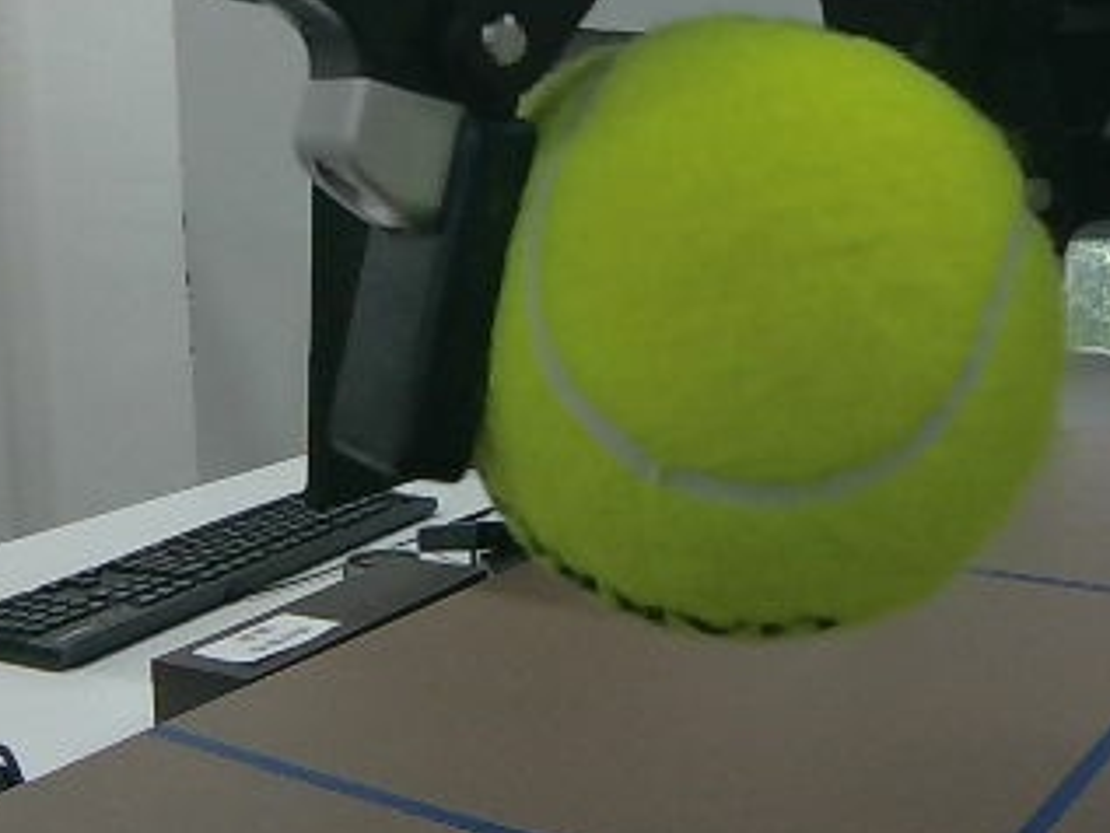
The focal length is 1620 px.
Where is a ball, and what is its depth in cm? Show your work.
Pixel: (775, 330)
Endpoints: (728, 632), (836, 36)
Size in pixels = sqrt((836 - 728)^2 + (632 - 36)^2) = 606 px
Actual size ≈ 8.3 cm
Depth = focal length * actual size / size in pixels = 1620 * 8.3 / 606 = 22.2 cm
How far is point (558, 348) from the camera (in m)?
0.21
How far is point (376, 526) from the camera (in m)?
1.42
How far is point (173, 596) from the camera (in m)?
1.24
